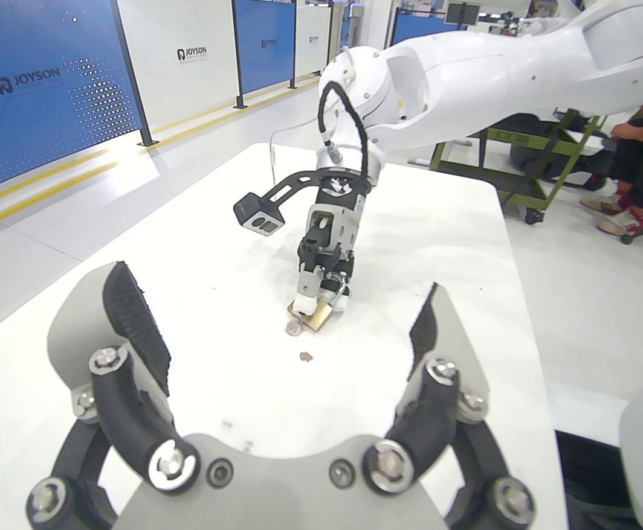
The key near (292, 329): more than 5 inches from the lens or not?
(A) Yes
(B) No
(A) Yes
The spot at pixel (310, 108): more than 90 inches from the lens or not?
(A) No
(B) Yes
(B) Yes
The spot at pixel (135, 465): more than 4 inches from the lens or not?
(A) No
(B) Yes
(A) No
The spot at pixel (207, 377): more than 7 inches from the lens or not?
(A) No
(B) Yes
(B) Yes
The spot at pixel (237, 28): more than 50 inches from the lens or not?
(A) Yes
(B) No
(A) Yes
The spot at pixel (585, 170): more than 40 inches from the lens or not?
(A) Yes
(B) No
(A) Yes
